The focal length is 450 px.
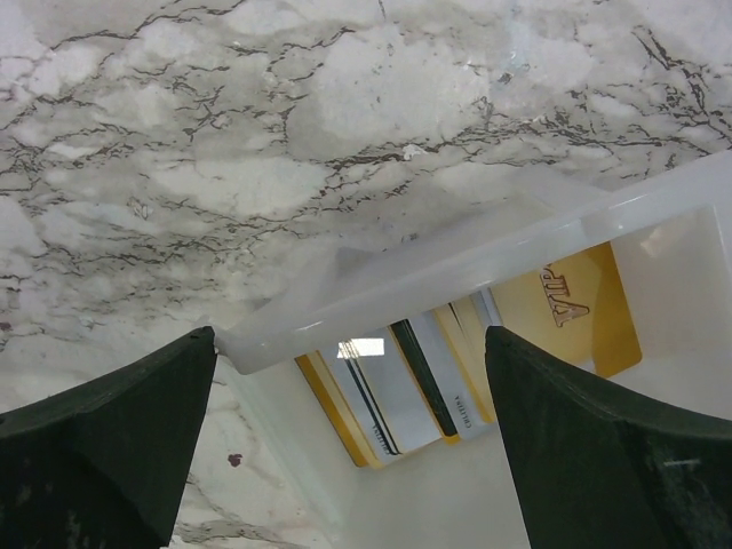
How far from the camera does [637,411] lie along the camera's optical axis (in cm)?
7.7

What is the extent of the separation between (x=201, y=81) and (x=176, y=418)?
134 millimetres

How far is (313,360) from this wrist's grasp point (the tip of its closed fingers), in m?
0.073

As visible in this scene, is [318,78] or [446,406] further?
[446,406]

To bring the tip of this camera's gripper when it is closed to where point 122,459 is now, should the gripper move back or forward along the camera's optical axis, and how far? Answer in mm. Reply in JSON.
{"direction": "back", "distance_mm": 59}

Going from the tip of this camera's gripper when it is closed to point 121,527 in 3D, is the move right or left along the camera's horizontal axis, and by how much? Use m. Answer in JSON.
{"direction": "left", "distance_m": 0.045}

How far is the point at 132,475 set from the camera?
0.094 meters

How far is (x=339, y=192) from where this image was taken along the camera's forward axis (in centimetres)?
19.2

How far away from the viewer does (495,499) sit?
0.608 feet

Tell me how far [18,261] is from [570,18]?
0.865 feet

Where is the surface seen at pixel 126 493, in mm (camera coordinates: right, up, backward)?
(-50, -45, -91)

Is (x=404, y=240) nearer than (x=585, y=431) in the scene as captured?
No

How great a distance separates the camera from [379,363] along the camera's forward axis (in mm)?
213

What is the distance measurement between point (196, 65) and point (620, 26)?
0.163 m

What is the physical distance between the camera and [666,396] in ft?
0.630

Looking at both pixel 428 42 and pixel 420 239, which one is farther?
pixel 420 239

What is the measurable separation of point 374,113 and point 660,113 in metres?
0.112

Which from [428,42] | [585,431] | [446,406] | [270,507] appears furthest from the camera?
[270,507]

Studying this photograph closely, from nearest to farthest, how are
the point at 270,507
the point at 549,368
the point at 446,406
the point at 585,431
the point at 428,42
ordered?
the point at 585,431 → the point at 549,368 → the point at 428,42 → the point at 446,406 → the point at 270,507

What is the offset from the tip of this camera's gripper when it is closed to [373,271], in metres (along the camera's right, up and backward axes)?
(0.007, 0.022, -0.045)

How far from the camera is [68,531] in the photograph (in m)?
0.075

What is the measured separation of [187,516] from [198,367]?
18.6cm

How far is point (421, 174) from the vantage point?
0.187 m

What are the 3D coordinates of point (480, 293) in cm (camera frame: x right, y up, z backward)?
(4.9, -0.7, -19.8)

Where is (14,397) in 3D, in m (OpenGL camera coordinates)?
(-0.194, -0.065, -0.241)

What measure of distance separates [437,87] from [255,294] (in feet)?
0.395

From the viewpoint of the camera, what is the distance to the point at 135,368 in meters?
0.106
